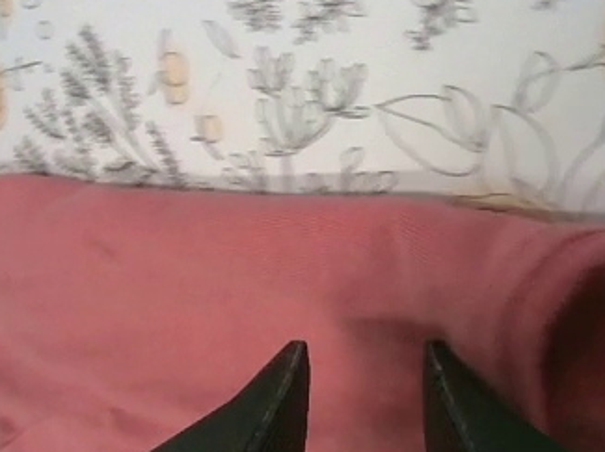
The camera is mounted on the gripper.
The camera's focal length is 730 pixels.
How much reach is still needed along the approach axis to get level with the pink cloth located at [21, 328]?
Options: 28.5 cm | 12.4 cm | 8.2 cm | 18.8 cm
8.2 cm

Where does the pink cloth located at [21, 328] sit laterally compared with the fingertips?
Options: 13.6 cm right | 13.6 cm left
13.6 cm left

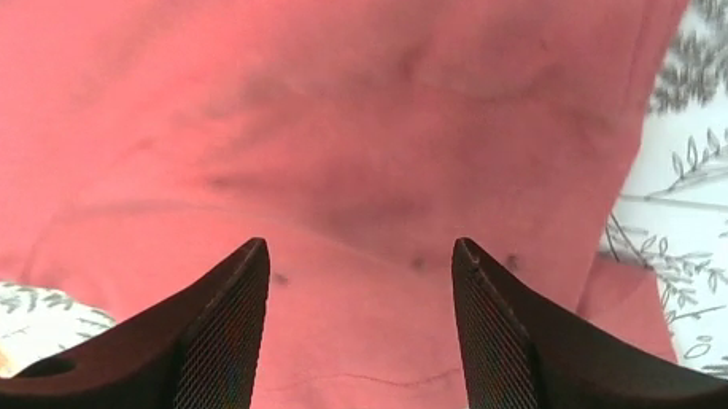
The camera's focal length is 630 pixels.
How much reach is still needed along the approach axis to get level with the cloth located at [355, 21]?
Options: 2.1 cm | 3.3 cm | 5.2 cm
5.2 cm

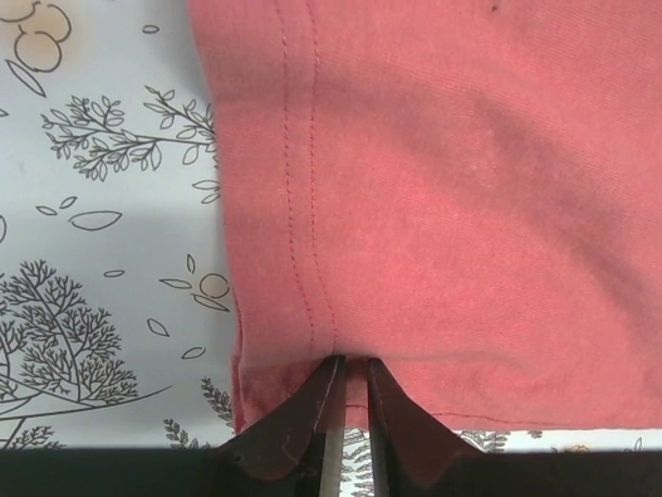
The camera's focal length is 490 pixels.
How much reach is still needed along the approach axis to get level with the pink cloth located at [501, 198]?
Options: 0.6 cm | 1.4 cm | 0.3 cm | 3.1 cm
3.1 cm

